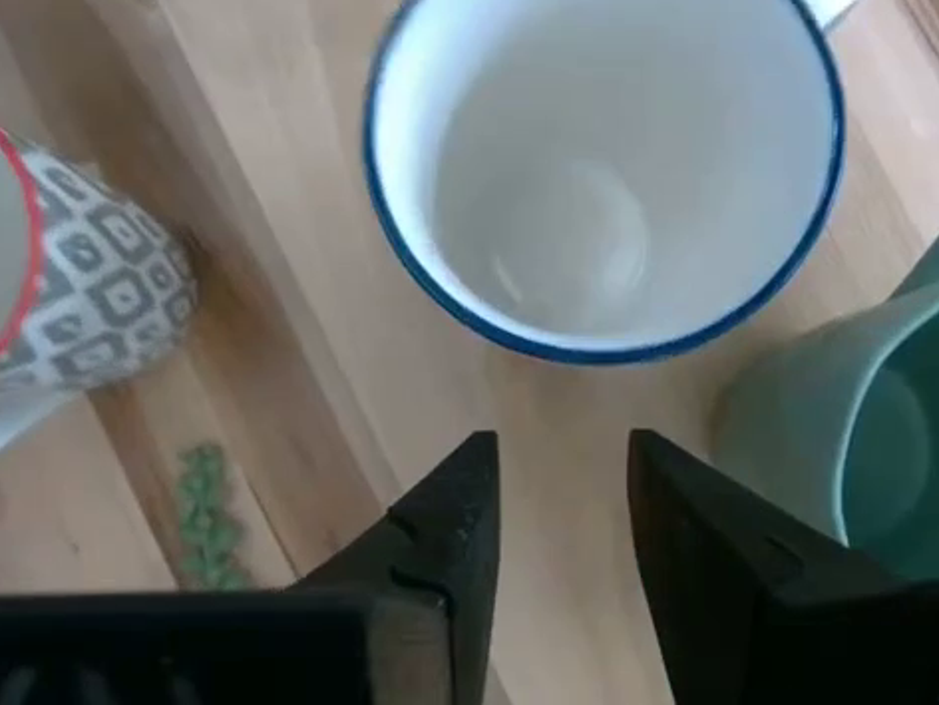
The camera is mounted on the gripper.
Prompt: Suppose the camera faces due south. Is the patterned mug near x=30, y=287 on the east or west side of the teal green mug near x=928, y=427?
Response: east

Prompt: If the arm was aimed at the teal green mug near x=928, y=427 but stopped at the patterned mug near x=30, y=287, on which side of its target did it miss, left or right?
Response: left

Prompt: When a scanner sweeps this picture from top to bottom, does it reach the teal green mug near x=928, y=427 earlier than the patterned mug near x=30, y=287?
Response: no

